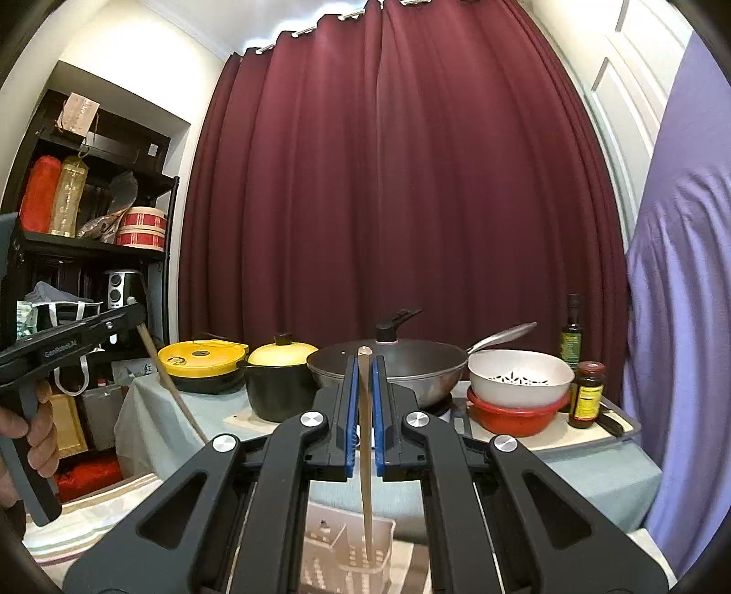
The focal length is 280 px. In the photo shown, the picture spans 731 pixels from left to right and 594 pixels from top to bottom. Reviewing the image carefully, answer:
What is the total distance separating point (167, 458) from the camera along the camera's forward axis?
0.543 metres

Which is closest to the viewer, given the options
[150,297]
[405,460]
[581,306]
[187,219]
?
[405,460]

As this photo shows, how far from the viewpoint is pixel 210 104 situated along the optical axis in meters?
1.123

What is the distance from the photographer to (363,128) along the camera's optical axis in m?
0.925

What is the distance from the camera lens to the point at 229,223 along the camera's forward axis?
1106 mm

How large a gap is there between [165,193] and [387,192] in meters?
1.040

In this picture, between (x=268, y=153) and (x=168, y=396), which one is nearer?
(x=168, y=396)

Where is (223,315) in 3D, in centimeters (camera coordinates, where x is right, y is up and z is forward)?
(-62.0, -9.0, 111.6)

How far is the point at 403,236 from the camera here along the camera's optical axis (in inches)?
34.57

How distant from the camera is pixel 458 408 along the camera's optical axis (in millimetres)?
598

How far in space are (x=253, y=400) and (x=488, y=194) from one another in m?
0.904

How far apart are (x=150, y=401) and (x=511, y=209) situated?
1.248 meters

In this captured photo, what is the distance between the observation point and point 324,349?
1.954 feet

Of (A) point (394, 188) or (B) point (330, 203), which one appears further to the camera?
(B) point (330, 203)

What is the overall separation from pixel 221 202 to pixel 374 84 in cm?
82.5

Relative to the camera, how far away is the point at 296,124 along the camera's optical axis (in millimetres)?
1045

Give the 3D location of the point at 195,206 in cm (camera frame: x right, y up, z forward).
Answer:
(-79.3, 41.3, 109.7)
